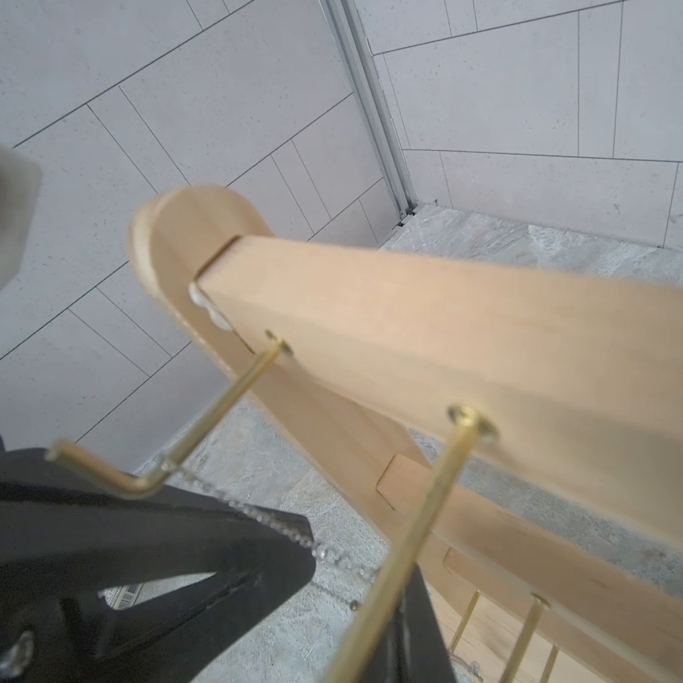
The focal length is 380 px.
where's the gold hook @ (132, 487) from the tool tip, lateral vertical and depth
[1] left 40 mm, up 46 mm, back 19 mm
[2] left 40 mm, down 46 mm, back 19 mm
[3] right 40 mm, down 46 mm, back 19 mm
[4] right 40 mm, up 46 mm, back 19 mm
1
